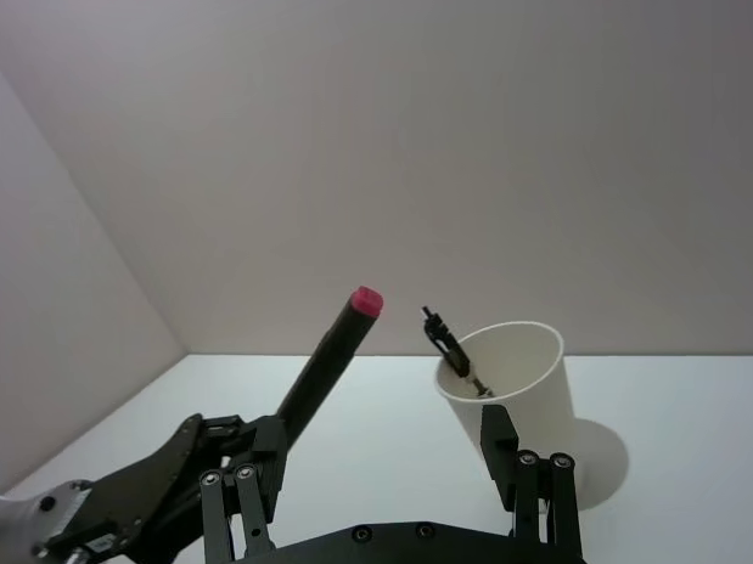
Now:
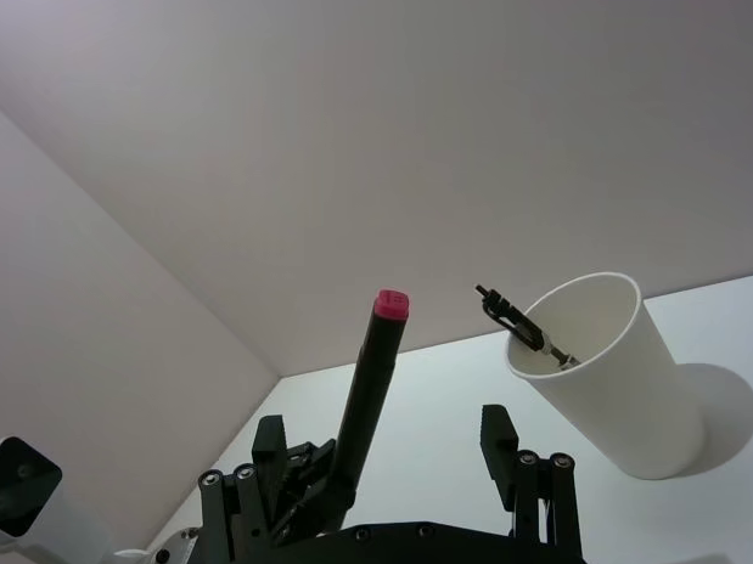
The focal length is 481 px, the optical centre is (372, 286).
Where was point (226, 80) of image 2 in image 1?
[222, 48]
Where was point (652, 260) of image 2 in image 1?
[569, 321]
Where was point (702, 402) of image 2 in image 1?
[585, 451]
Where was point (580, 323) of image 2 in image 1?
[503, 362]
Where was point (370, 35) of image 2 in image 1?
[378, 52]
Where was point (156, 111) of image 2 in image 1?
[135, 53]
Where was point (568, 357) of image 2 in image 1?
[487, 390]
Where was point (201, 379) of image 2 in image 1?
[104, 337]
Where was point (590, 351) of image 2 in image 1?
[508, 388]
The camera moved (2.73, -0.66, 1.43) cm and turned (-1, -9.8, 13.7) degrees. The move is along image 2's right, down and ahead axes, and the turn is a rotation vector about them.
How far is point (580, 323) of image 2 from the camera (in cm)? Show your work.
In image 1: (503, 362)
Lens distortion: small
Without the rotation = (503, 362) rotated by (1, 9.8, -13.7) degrees = (610, 313)
Shift in x = 610 − 580 = 30 px
Pixels from centre = 610 − 372 = 238 px
Depth = (focal length × move right − pixels from centre × move ahead) ÷ shift = (481 × 2.73 − 238 × 1.43) ÷ 30 = (1313.13 − 340.34) ÷ 30 = 972.79 ÷ 30 = 32.4 cm
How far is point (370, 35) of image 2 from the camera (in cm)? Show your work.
In image 1: (378, 52)
Lens distortion: small
Without the rotation = (378, 52) rotated by (1, 9.8, -13.7) degrees = (403, 35)
Shift in x = 403 − 370 = 33 px
Pixels from centre = 403 − 372 = 31 px
Depth = (focal length × move right − pixels from centre × move ahead) ÷ shift = (481 × 2.73 − 31 × 1.43) ÷ 33 = (1313.13 − 44.33) ÷ 33 = 1268.8 ÷ 33 = 38.4 cm
